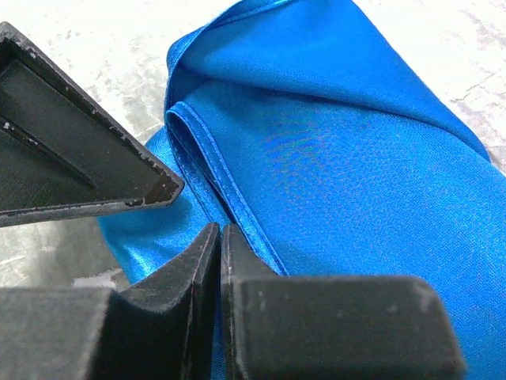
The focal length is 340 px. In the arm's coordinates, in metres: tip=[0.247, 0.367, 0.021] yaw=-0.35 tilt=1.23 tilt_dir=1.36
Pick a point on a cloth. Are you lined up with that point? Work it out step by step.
Cloth: pixel (321, 153)
Going straight down, the gripper lands at: (228, 234)
Error right in the picture ≈ 0.044 m
Error up in the picture ≈ 0.031 m
Picture right, in the arm's axes = (cos(yaw), sin(yaw)) = (cos(-0.35), sin(-0.35)) = (0.939, -0.343)
Picture up, in the arm's axes = (-sin(yaw), cos(yaw)) = (0.343, 0.939)
Move = error right × picture right + error up × picture up = 0.044 × (0.939, -0.343) + 0.031 × (0.343, 0.939) = (0.052, 0.014) m
Goal = tip + move = (0.247, 0.367) + (0.052, 0.014) = (0.299, 0.381) m
Distance to move = √(0.052² + 0.014²) = 0.054 m
Lined up (within 0.02 m)? 0.054 ≥ 0.02, so no
